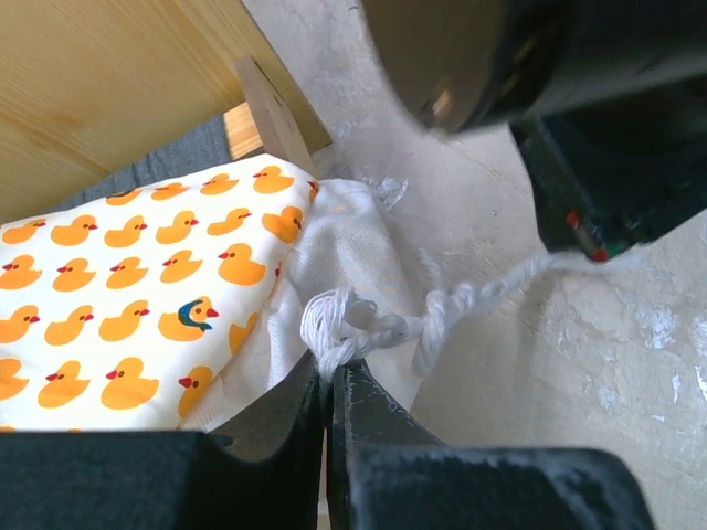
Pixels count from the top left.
- the spot at [152, 234] observed depth (cm): 18
- direct distance the spot at [124, 150]–the spot at [450, 204] (cm): 19
- the spot at [124, 150] minus the spot at [42, 309] depth (cm): 10
- the spot at [560, 148] depth (cm): 14
